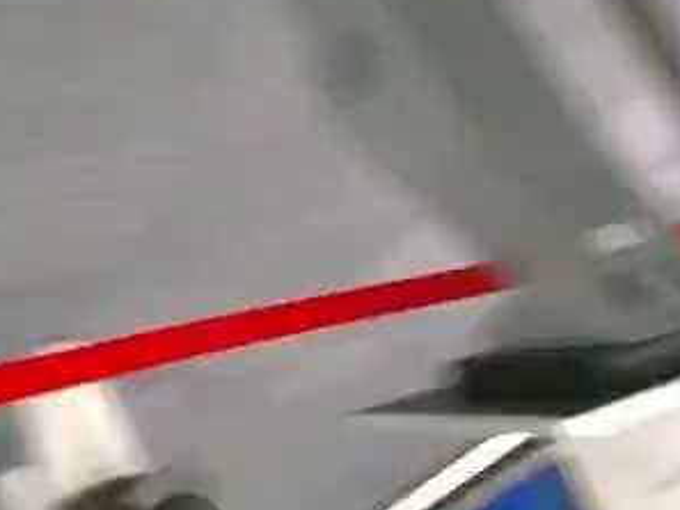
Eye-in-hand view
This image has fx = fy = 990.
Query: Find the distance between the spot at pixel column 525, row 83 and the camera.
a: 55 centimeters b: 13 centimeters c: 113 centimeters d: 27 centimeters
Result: c
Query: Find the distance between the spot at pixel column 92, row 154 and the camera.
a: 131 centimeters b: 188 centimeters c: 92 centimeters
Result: b
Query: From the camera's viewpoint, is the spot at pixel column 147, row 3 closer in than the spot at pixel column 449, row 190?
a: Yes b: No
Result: b
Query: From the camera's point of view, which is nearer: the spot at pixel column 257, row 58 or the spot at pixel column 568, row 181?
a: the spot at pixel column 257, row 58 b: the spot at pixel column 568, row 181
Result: b
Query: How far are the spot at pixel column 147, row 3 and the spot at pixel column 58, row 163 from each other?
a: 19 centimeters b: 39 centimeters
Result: b
